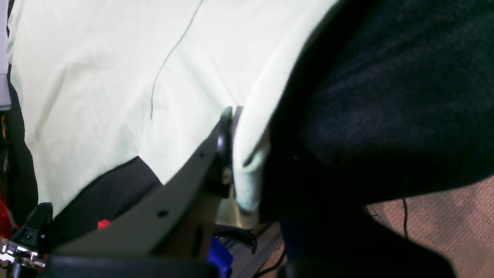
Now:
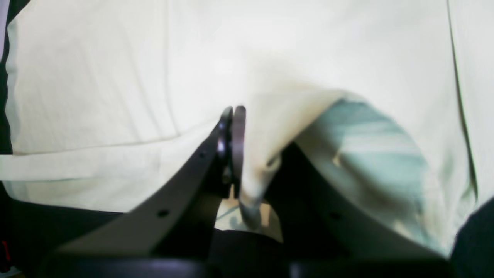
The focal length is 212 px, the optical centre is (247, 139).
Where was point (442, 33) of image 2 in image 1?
out of view
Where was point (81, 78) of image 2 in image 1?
out of view
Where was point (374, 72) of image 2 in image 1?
out of view
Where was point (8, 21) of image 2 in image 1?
out of view
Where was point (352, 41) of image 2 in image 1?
out of view
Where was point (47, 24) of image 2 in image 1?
out of view
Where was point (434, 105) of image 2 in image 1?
out of view
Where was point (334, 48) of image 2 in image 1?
out of view
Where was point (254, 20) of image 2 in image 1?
out of view
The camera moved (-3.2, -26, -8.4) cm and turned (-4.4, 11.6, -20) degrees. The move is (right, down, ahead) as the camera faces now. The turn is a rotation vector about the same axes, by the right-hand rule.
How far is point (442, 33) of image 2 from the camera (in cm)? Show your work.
Same point in image 1: out of view, so can't triangulate
Estimated depth ≈ 12.7 cm
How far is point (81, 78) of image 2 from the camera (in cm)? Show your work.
Same point in image 1: out of view, so can't triangulate
Estimated depth ≈ 28.4 cm
